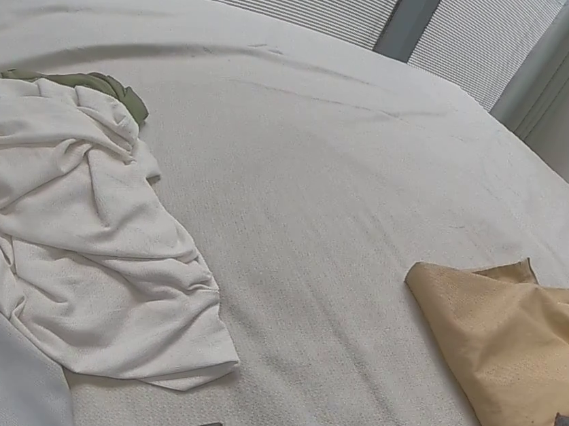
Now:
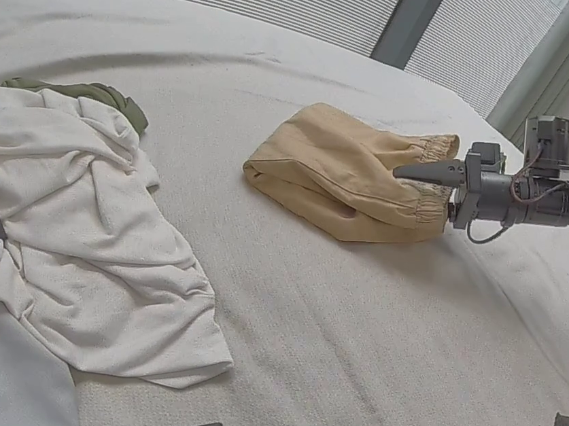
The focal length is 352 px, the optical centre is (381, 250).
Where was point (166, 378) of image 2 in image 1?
[167, 380]
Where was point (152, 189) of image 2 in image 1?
[152, 180]
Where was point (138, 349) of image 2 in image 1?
[137, 349]
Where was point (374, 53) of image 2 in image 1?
[377, 46]
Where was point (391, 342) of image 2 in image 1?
[405, 338]
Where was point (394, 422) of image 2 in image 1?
[410, 423]
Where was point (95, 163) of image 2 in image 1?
[92, 152]
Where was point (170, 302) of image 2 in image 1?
[172, 298]
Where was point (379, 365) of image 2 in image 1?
[393, 363]
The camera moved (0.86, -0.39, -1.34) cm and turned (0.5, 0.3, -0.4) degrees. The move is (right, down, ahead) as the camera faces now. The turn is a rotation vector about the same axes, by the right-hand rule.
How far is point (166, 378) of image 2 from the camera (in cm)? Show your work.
In image 1: (167, 380)
Lens distortion: too large to triangulate
Depth ≈ 18.2 cm
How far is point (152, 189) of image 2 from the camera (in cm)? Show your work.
In image 1: (152, 180)
Lens distortion: too large to triangulate
Depth ≈ 27.6 cm
